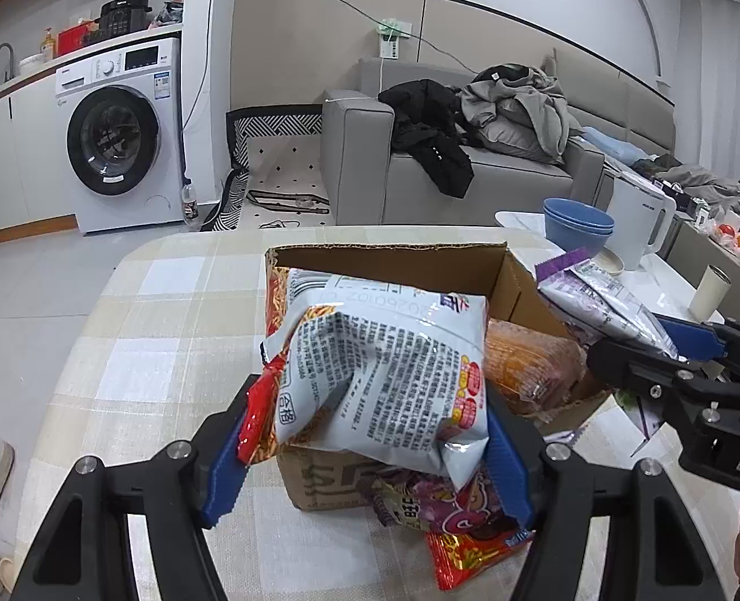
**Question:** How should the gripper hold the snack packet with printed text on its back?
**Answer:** Grip it gently by its sides so the packet doesn't burst or its contents get crushed.

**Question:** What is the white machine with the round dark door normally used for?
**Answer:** Washing clothes.

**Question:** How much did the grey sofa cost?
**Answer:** Can't tell from the photo.

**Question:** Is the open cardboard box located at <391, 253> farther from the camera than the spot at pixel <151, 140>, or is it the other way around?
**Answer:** The spot at pixel <151, 140>.

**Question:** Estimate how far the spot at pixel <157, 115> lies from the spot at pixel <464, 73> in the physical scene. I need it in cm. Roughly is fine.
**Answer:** ~204 centimetres.

